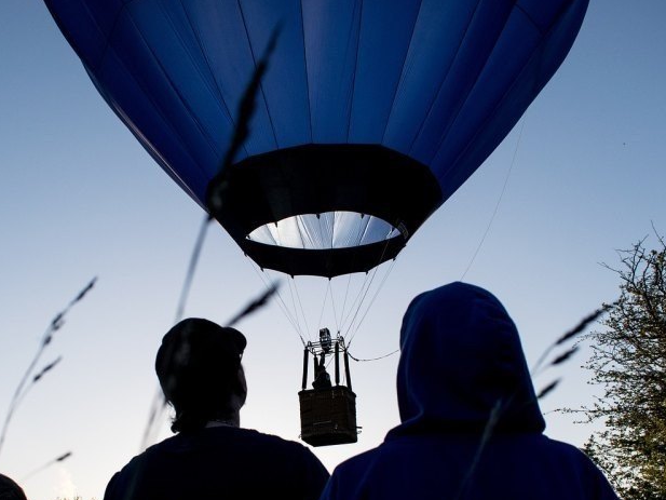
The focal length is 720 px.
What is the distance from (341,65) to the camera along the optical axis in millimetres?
7584

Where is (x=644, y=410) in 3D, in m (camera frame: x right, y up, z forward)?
(6.35, -3.27, 14.62)

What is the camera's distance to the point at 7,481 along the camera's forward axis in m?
3.60

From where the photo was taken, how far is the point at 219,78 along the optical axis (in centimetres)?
744

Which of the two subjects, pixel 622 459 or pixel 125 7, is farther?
pixel 622 459

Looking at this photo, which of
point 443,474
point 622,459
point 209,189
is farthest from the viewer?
point 622,459

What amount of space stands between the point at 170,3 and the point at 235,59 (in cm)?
87

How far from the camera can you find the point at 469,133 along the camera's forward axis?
8.45 meters

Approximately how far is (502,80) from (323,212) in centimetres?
254

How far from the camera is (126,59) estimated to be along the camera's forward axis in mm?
7740

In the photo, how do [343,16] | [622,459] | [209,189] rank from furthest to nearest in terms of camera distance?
[622,459], [343,16], [209,189]

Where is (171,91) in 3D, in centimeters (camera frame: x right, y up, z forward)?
(-174, 170, 773)

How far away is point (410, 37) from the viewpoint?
24.7ft

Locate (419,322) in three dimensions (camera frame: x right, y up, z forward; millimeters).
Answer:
(186, -156, 1551)

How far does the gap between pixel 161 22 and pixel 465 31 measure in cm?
317

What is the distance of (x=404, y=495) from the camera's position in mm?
1386

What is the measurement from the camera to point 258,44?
7.31 meters

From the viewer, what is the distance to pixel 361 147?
8042mm

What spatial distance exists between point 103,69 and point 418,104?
11.5 feet

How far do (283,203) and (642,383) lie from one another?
32.9 ft

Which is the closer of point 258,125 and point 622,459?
point 258,125

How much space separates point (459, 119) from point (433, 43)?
99 centimetres

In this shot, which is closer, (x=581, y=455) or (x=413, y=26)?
(x=581, y=455)
